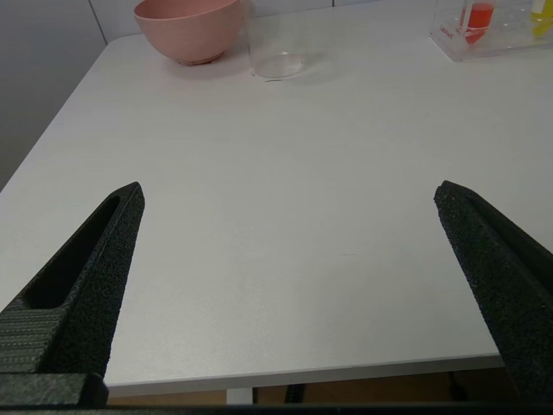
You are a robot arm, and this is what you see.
So how far away from us is the spot at (464, 227) in this picture? Report lengths in cm.
Answer:
10.7 cm.
How far into the scene is the spot at (521, 54), counting from the camera? Report lengths in cm.
Answer:
42.8 cm.
Roughly how far is the spot at (464, 227) from the spot at (428, 357) in the actual scene? Report lengths in cm.
Answer:
13.2 cm.
Is the spot at (281, 130) less than 50 cm away from where the picture was taken? Reply YES or NO.
Answer:
YES.
